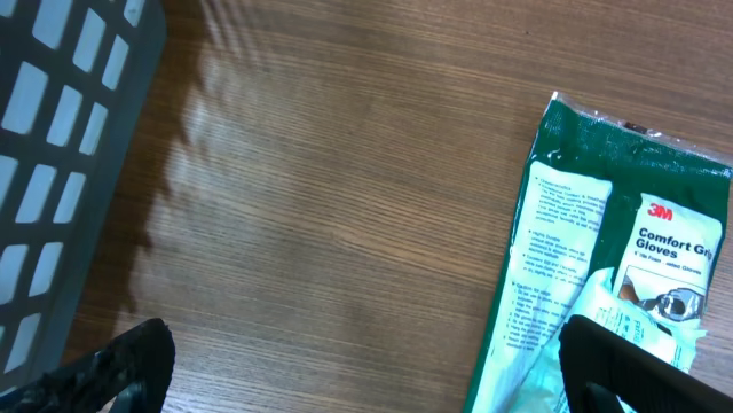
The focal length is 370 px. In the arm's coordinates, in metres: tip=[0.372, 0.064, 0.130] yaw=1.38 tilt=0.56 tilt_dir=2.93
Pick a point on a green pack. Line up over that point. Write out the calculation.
Green pack: at (622, 200)
Spot straight below the gripper: (358, 284)
Offset right in the picture ~ 0.164 m
Offset up in the picture ~ 0.054 m
Picture right, in the arm's axes = (cos(yaw), sin(yaw)) = (cos(1.38), sin(1.38)) = (0.190, 0.982)
Picture up, in the arm's axes = (-sin(yaw), cos(yaw)) = (-0.982, 0.190)
Move = offset right * picture right + offset up * picture up = 0.164 * (0.190, 0.982) + 0.054 * (-0.982, 0.190) = (-0.022, 0.171) m
Goal = tip + move = (0.372, 0.064) + (-0.022, 0.171) = (0.350, 0.235) m
Distance to move = sqrt((-0.022)**2 + 0.171**2) = 0.172 m
Lined up already (within 0.02 m)? 0.172 >= 0.02, so no
